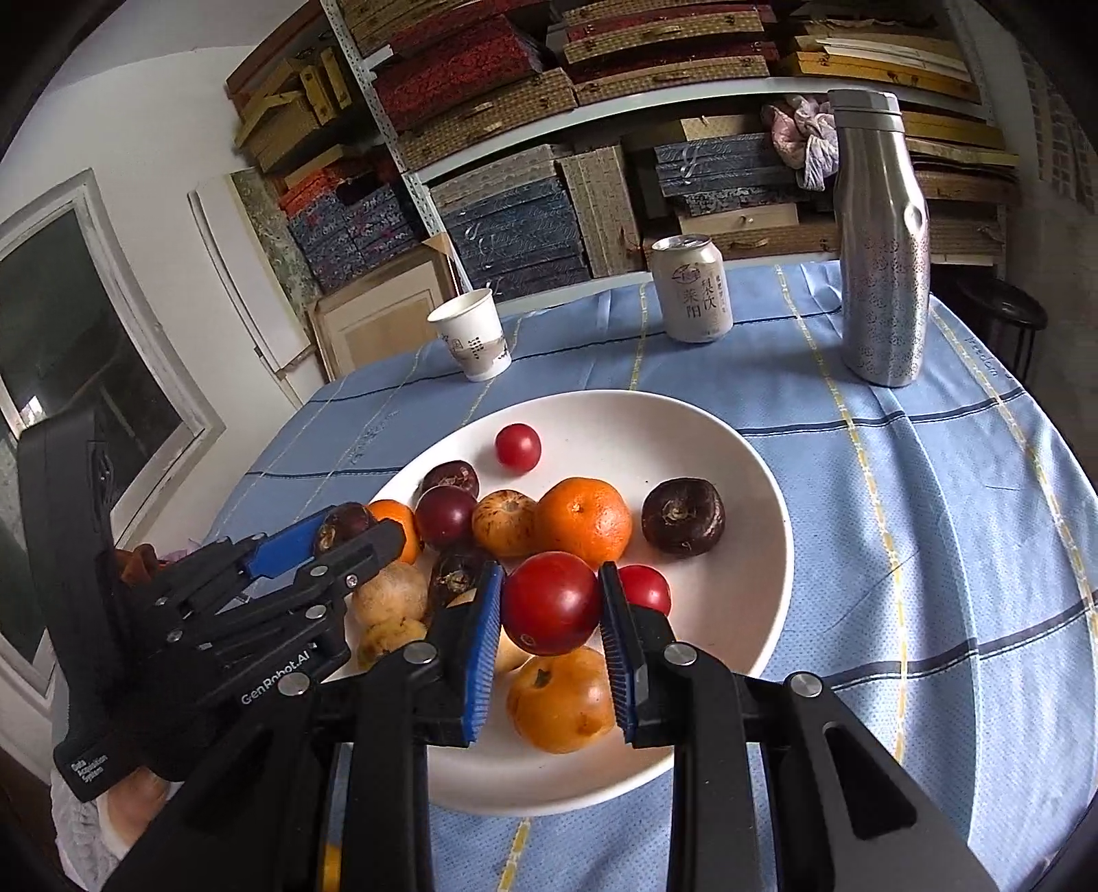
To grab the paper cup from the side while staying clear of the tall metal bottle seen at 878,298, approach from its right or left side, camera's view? left
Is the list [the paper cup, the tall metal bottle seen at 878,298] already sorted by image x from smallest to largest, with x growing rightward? yes
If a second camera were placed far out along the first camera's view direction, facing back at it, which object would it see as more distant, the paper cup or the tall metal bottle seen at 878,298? the tall metal bottle
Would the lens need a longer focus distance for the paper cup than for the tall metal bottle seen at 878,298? yes
